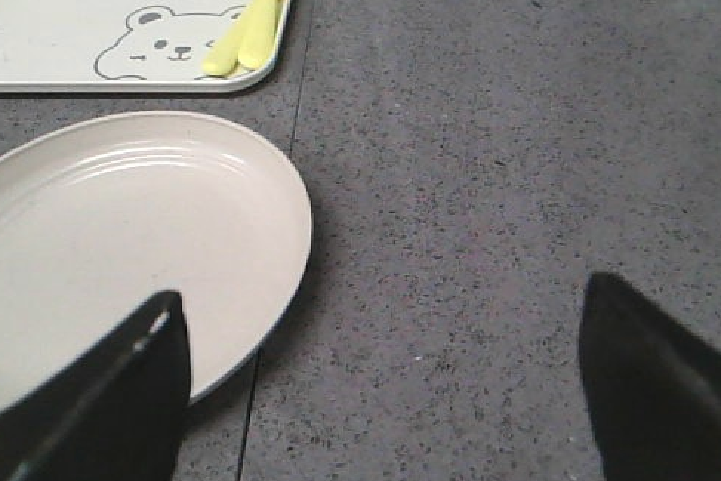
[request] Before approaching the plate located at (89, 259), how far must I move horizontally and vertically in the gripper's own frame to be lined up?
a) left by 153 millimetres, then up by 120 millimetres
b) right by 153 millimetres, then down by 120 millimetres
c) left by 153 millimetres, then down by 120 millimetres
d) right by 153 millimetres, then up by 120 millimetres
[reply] c)
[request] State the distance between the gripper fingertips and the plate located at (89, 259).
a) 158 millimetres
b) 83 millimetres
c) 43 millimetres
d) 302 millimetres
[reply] d)
